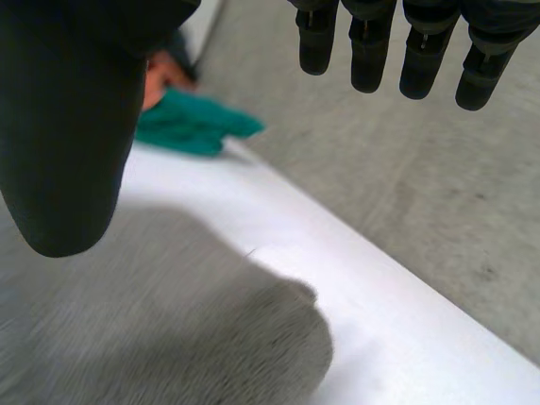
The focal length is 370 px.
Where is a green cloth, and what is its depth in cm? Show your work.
Position in the image: (187, 123)
Opposite edges: (193, 154), (208, 98)
Size in the image = sqrt((208 - 193)^2 + (154 - 98)^2) = 58 px
Real size ≈ 9.2 cm
Depth = focal length * real size / size in the image = 370 * 9.2 / 58 = 58.7 cm
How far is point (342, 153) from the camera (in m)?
0.710
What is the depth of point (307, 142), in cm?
75.1
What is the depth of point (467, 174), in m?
0.592
